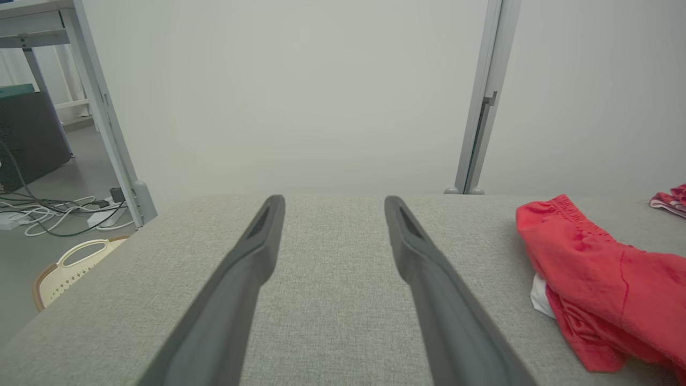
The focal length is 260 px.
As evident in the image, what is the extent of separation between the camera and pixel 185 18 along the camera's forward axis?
2.064 feet

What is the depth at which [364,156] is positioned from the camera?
748 millimetres

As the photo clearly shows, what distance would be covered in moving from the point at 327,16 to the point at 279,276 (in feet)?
1.924

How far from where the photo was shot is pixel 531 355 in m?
0.200

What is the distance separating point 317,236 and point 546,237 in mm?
250

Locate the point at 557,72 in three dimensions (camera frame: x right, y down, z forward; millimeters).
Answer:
(516, -271, 614)

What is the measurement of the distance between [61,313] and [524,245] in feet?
1.703

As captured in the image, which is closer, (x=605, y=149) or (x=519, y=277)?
(x=519, y=277)

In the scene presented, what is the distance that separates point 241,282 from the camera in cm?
6.8

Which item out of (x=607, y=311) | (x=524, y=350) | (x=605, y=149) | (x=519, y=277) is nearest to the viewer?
(x=607, y=311)

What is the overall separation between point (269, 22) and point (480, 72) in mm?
520

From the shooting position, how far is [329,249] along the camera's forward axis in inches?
12.78

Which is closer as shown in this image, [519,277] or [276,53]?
[519,277]

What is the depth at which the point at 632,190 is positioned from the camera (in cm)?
72.2

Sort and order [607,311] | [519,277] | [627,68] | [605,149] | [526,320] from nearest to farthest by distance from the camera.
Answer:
[607,311], [526,320], [519,277], [627,68], [605,149]

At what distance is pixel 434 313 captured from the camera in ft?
0.207

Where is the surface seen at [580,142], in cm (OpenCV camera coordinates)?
(63.3, -11.3, 68.1)

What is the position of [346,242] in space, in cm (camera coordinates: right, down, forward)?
(0.6, 7.3, 33.5)

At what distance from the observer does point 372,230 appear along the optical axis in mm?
358

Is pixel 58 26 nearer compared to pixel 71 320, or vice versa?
pixel 71 320

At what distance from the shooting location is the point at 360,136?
723 millimetres

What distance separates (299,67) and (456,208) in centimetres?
50.2

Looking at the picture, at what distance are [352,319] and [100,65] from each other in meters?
0.934
